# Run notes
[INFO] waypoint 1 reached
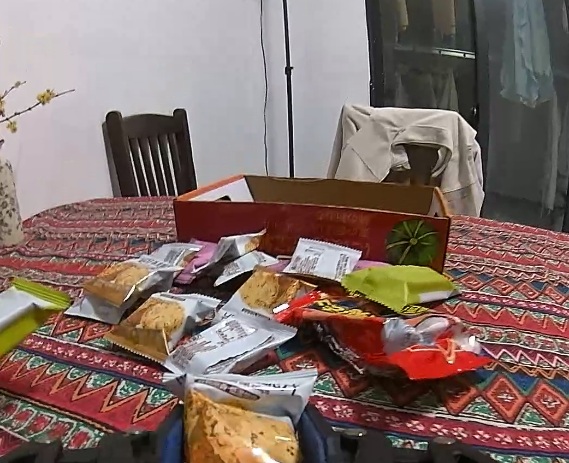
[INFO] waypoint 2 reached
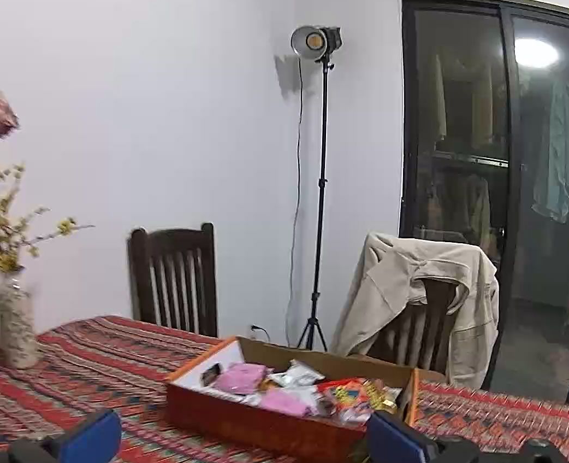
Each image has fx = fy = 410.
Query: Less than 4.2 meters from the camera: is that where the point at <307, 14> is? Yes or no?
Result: Yes
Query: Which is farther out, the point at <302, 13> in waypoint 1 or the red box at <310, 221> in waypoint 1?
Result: The point at <302, 13> in waypoint 1
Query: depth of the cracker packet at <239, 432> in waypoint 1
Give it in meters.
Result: 0.106 meters
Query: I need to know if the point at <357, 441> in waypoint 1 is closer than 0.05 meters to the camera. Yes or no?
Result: No
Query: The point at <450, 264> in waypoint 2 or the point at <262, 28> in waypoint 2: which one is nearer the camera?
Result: The point at <450, 264> in waypoint 2
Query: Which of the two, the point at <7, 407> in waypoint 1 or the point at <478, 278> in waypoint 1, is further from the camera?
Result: The point at <478, 278> in waypoint 1
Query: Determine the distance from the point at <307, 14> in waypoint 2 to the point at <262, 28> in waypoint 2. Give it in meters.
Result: 0.458 meters
